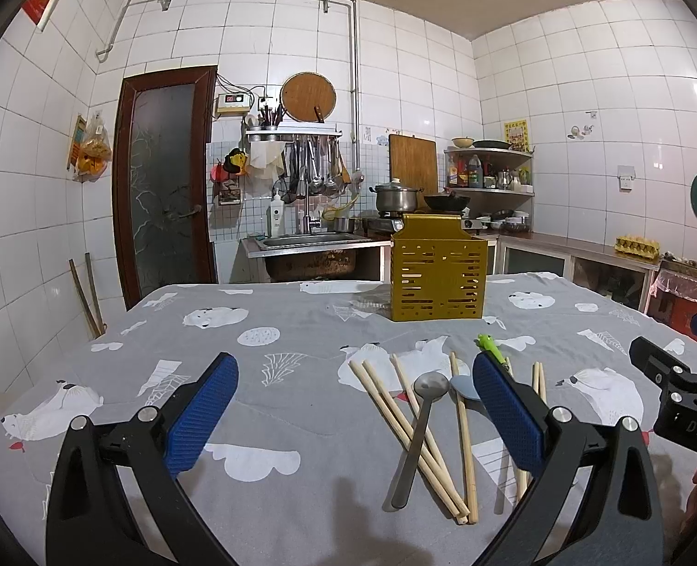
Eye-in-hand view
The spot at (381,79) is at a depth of one hundred seventy centimetres.
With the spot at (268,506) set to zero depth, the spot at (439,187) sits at one hundred ninety-six centimetres.
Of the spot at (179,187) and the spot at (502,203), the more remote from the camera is the spot at (502,203).
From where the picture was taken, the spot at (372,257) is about one hundred forty centimetres away.
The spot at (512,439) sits seven centimetres from the camera.
